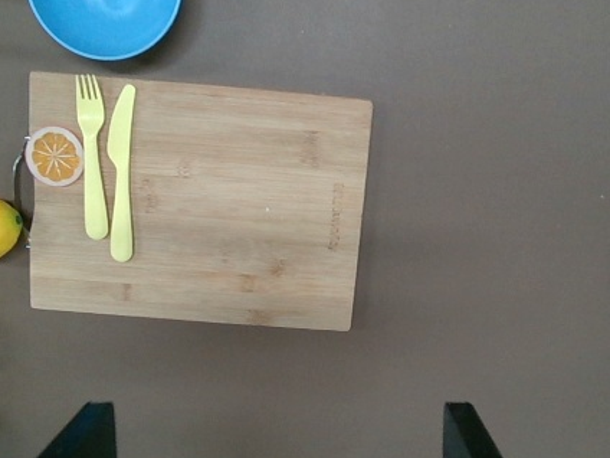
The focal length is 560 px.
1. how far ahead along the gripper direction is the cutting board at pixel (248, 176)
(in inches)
Still 15.4 inches.
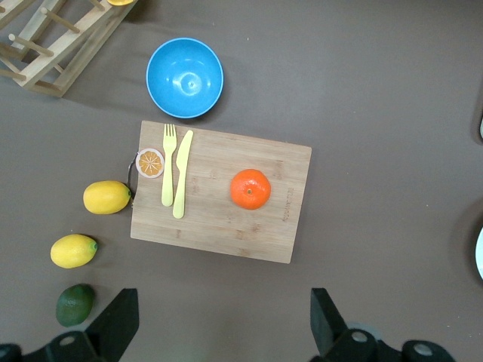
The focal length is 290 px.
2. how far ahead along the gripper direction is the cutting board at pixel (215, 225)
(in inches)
Still 16.4 inches.
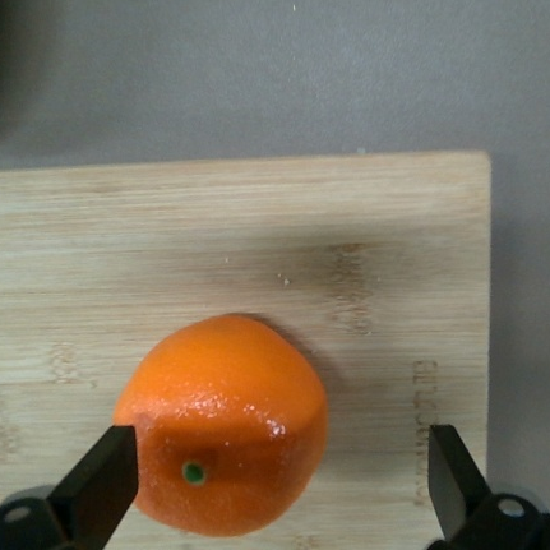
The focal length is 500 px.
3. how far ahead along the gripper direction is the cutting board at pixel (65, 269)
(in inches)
Still 1.7 inches.
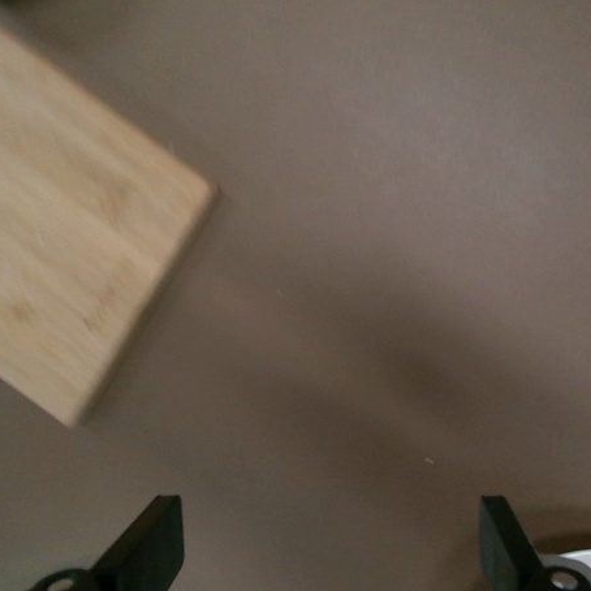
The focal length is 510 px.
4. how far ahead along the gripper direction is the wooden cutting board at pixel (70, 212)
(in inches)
Still 9.1 inches.
